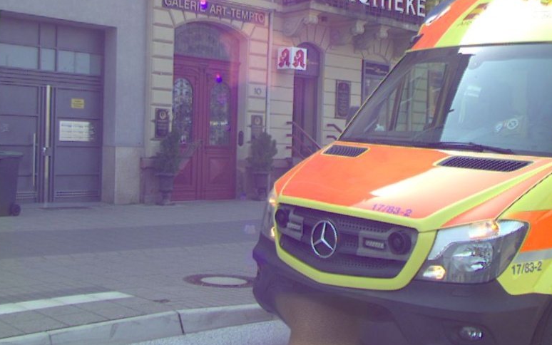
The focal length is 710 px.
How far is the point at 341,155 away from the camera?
4601 millimetres

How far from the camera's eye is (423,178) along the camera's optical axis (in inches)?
156

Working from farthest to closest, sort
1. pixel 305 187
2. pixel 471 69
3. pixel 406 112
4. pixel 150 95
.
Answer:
pixel 150 95
pixel 471 69
pixel 406 112
pixel 305 187

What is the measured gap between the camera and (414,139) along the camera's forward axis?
14.6 feet

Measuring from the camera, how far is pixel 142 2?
14801 millimetres

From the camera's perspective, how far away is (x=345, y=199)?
13.1 feet

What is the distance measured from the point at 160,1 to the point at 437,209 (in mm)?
12173

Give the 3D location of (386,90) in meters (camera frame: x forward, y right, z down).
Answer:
(5.33, 0.81, -0.59)

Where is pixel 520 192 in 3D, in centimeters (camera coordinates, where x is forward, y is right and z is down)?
(372, 124, 10)

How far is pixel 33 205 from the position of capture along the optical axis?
13239mm

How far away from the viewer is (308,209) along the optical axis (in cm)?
427

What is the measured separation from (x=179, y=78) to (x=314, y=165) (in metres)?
11.5

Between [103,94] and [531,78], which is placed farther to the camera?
[103,94]

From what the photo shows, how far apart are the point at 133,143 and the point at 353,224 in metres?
11.3

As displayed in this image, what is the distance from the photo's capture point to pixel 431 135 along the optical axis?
178 inches

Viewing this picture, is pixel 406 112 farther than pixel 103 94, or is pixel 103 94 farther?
pixel 103 94

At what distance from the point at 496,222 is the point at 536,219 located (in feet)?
0.66

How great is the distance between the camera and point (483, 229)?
3.74 meters

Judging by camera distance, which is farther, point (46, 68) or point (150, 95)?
point (150, 95)

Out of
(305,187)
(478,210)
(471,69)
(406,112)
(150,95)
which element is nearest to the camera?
(478,210)

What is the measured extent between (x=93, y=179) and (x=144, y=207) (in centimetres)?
171

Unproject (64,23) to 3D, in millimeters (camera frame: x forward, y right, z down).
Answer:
(14141, -4329, -2918)

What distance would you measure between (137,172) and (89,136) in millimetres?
1241
